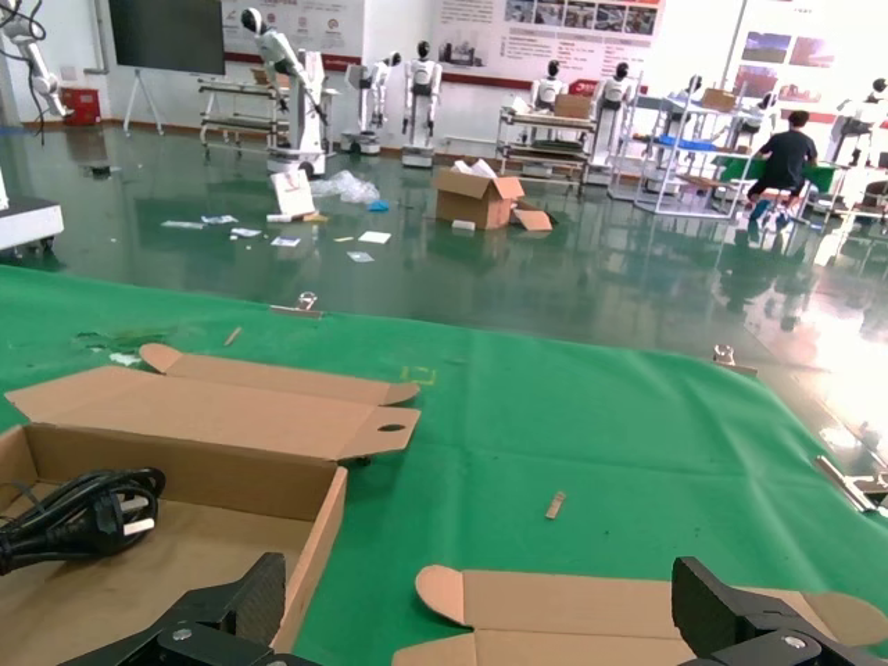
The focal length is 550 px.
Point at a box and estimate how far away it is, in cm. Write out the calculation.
Pixel: (469, 197)
Opposite edges: (437, 195), (511, 205)
Apparent size = √((511 − 437)² + (205 − 195)²) = 75 px
Actual size ≈ 56.7 cm
Depth = focal length × actual size / apparent size = 550 × 56.7 / 75 = 415.8 cm
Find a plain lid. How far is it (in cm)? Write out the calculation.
Pixel: (174, 364)
Opposite edges: (142, 356), (411, 398)
Apparent size = √((411 − 142)² + (398 − 356)²) = 272 px
Actual size ≈ 28.8 cm
Depth = focal length × actual size / apparent size = 550 × 28.8 / 272 = 58.2 cm
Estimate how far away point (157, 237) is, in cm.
331.6
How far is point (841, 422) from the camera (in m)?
2.080
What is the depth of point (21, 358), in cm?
56.7
